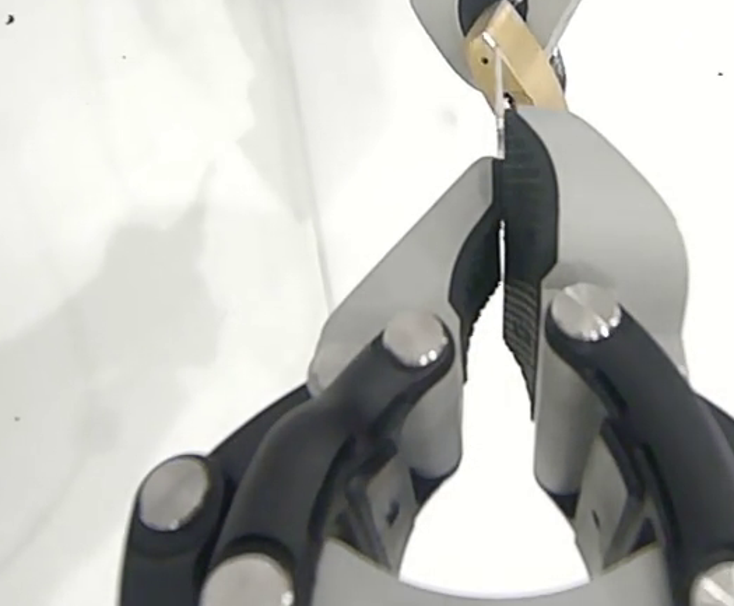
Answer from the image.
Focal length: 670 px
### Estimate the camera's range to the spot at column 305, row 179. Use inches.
Around 11.3 in.

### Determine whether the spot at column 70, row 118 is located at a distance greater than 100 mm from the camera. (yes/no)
Yes.

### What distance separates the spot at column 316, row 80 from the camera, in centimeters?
Around 28.5 cm.

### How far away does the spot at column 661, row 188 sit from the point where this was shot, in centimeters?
Around 39.8 cm.

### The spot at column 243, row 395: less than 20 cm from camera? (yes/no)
No.

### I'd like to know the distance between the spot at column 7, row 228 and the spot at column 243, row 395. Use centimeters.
Around 10.6 cm.

